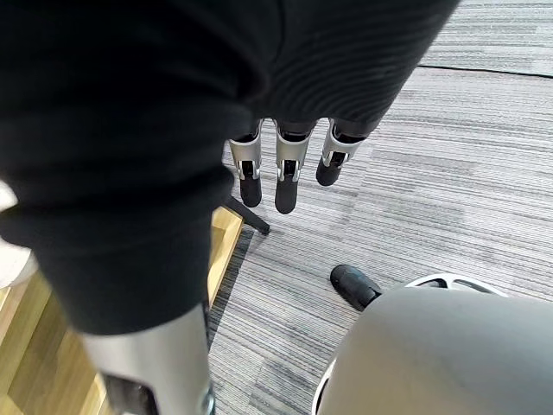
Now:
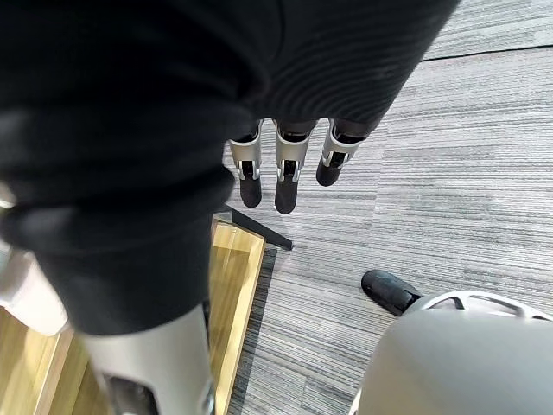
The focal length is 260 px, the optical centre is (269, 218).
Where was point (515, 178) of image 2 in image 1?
[488, 197]
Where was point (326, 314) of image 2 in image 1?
[292, 300]
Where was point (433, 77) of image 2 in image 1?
[432, 85]
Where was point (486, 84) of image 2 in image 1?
[480, 102]
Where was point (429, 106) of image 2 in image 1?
[423, 114]
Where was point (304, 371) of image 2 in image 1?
[263, 352]
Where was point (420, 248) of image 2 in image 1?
[390, 250]
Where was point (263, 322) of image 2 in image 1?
[230, 301]
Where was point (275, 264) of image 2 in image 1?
[249, 246]
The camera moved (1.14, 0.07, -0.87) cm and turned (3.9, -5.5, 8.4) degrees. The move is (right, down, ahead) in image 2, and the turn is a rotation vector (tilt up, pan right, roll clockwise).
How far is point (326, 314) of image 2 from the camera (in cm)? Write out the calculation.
Match in image 1: (292, 300)
Lens distortion: small
Corrected for the turn = (292, 300) rotated by (-3.9, 5.5, -8.4) degrees = (332, 315)
Parallax in x = 332 − 326 = 6 px, too small to triangulate
Depth by eye ≈ 58.3 cm
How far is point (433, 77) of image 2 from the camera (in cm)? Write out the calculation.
Match in image 1: (432, 85)
Lens distortion: small
Corrected for the turn = (432, 85) rotated by (-3.9, 5.5, -8.4) degrees = (441, 75)
Parallax in x = 441 − 433 = 8 px, too small to triangulate
Depth by eye ≈ 60.7 cm
